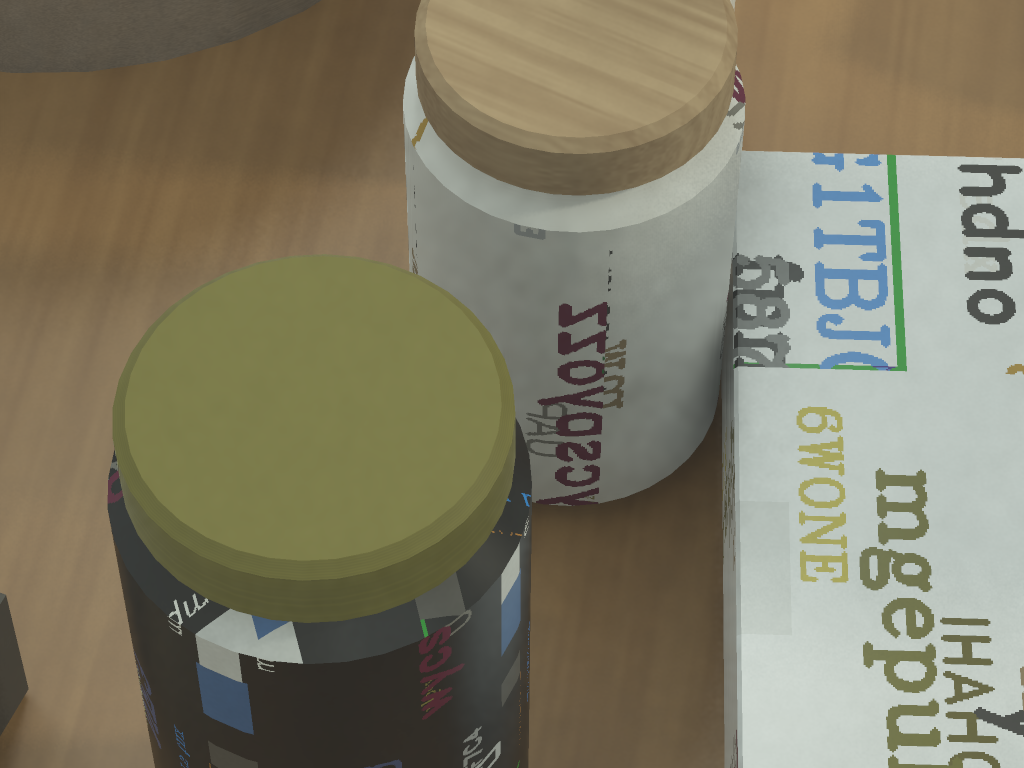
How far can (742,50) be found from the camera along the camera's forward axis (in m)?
0.689

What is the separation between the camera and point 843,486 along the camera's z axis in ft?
1.871

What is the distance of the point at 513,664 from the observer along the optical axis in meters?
0.478

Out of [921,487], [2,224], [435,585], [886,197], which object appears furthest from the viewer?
[2,224]

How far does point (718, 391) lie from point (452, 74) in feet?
0.373

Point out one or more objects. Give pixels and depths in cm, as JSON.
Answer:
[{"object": "jar", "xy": [324, 524], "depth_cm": 43.1}]

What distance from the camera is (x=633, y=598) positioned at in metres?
0.603

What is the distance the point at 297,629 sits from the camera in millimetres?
441

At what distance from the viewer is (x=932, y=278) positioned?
600 millimetres

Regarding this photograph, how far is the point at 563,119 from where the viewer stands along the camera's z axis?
1.735ft

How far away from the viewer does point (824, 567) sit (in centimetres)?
56.0

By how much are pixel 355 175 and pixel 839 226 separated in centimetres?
11.6

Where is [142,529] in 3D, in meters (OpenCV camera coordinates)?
(-0.053, 0.021, 0.442)

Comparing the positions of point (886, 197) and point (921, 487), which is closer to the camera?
point (921, 487)

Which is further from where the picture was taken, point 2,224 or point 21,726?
point 2,224

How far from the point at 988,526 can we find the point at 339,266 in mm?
161

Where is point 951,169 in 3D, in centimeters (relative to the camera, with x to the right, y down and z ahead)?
(8.8, -4.3, 61.6)
